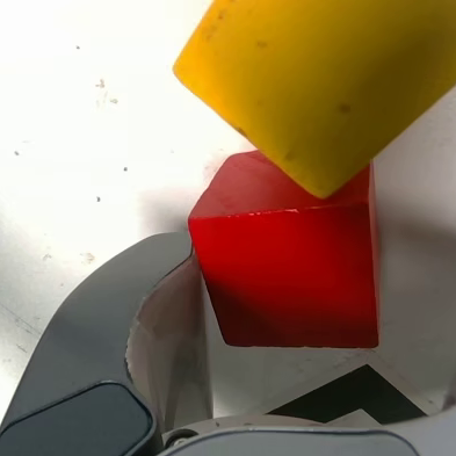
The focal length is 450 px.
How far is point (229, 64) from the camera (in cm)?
8.4
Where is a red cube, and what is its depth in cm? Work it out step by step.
Location: (289, 262)
Opposite edges: (194, 249), (377, 249)
Span in the image = 377 - 194 = 183 px
Actual span ≈ 4.2 cm
Depth = focal length * actual span / span in the image = 450 * 4.2 / 183 = 10.3 cm
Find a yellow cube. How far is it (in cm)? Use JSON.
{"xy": [335, 77], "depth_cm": 8.0}
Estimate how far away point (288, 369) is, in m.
0.181
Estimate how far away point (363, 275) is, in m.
0.100
